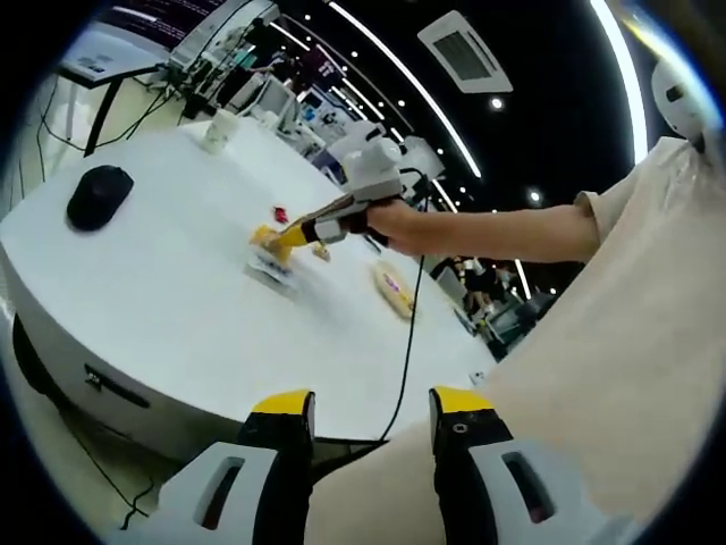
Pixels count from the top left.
Point (287, 219) appears at a camera distance of 45.2 cm.
Point (306, 151) lies at roughly 258.8 cm from the camera.
The range from the camera to point (294, 311) is 30.7 cm.
In this photo, of point (167, 266) and point (275, 267), the more distant one is point (275, 267).
Out of point (205, 298) and point (354, 112), the one further from the camera is point (354, 112).
